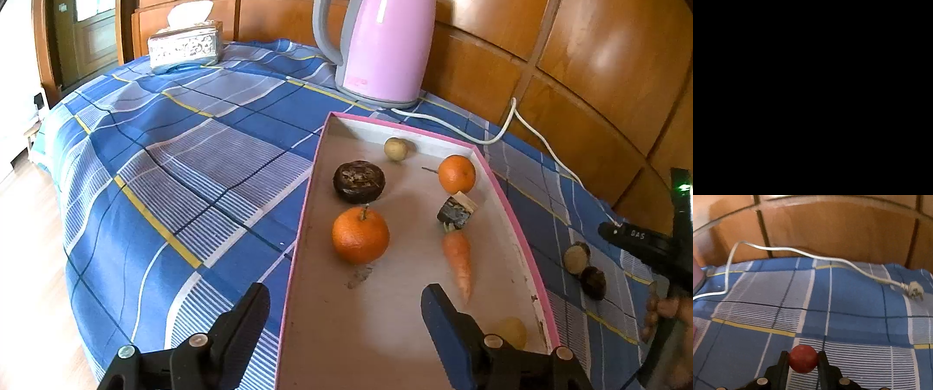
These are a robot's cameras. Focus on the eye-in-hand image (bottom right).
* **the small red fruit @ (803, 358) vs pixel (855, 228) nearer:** The small red fruit @ (803, 358)
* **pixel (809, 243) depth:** 34 centimeters
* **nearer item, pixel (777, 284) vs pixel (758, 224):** Pixel (777, 284)
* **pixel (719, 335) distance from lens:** 18 centimeters
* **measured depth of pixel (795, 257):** 34 centimeters
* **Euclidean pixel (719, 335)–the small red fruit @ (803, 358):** 17 centimeters
